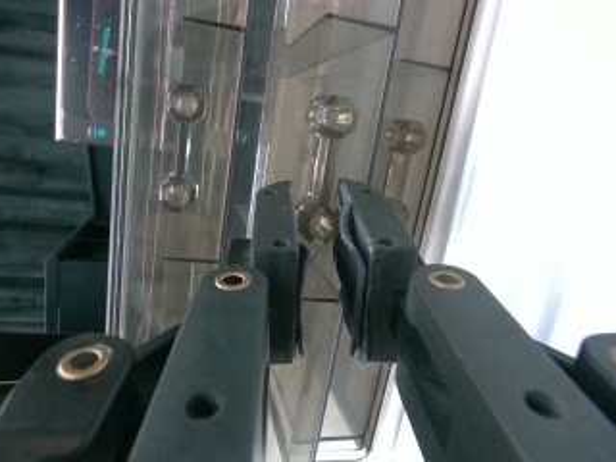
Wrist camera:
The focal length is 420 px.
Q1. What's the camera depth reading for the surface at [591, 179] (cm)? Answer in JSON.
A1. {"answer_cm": 9}

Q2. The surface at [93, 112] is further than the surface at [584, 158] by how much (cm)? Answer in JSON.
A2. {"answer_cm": 127}

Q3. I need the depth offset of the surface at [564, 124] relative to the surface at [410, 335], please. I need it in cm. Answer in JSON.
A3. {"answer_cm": 3}

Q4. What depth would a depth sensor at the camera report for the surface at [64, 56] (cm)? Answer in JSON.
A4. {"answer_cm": 132}

